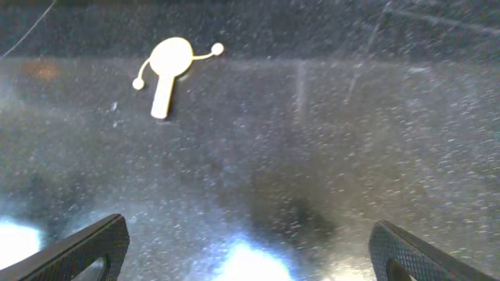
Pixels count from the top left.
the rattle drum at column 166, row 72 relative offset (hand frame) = 9.9 cm left / 0.6 cm up / 22.2 cm forward.
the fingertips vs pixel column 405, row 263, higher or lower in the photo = Higher.
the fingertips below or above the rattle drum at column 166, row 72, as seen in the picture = Below.
